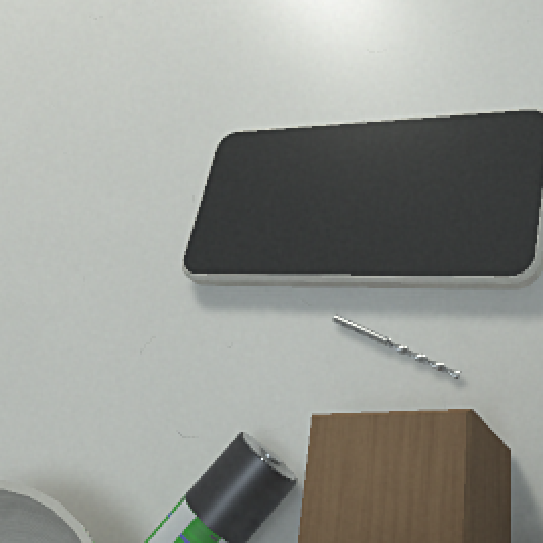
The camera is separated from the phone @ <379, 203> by 12.3 inches.
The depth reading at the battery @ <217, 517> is 10.6 inches.
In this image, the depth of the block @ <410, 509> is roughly 8.4 inches.
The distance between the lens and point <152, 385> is 13.2 inches.
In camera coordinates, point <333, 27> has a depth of 14.8 inches.
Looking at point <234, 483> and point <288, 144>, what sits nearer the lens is point <234, 483>.
